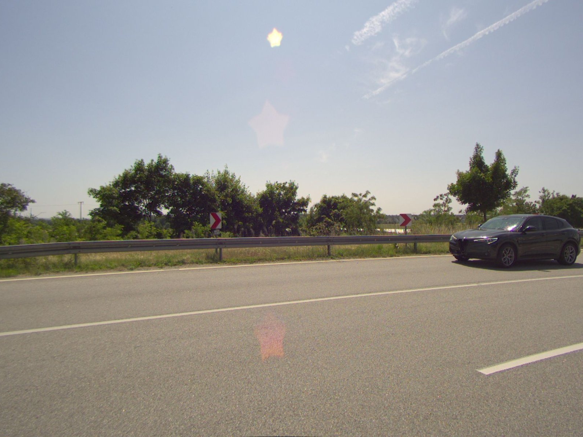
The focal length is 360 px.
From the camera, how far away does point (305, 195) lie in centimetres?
3491

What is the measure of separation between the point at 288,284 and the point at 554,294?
5307mm

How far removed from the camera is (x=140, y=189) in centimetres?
2750

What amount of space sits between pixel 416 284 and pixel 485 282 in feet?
5.82

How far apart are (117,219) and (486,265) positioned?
75.8ft

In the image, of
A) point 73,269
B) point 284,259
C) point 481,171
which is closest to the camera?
point 73,269

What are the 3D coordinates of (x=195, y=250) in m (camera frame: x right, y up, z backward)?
(-3.56, -1.11, -13.13)

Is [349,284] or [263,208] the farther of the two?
[263,208]

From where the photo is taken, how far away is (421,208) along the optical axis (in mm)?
40293

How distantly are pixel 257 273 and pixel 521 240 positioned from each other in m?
8.80

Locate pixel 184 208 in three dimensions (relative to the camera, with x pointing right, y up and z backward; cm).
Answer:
(-843, 73, -2808)

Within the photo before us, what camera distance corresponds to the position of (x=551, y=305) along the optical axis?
20.8 feet

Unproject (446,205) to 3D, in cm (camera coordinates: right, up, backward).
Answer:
(1750, 144, -4084)

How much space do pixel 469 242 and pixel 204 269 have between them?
8937mm

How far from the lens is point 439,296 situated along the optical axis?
22.7ft

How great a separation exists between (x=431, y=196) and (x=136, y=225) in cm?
3236

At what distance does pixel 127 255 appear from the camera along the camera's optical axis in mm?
11724

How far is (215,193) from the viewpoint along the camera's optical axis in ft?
97.7

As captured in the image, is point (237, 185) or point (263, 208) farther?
point (263, 208)

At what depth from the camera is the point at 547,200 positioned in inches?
3031

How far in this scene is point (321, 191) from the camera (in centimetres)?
3819

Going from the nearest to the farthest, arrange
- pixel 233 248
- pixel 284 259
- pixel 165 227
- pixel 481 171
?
pixel 284 259, pixel 233 248, pixel 165 227, pixel 481 171

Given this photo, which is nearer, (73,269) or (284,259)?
(73,269)
